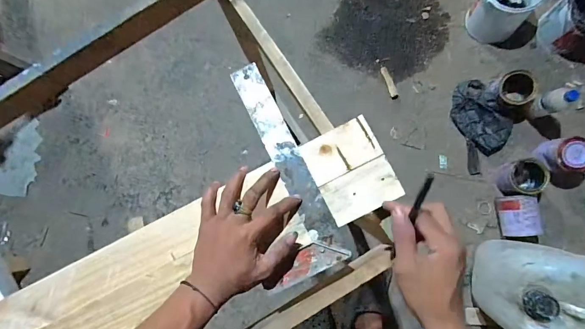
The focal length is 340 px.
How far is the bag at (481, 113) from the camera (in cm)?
118.9
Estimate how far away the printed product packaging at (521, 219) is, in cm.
109.3
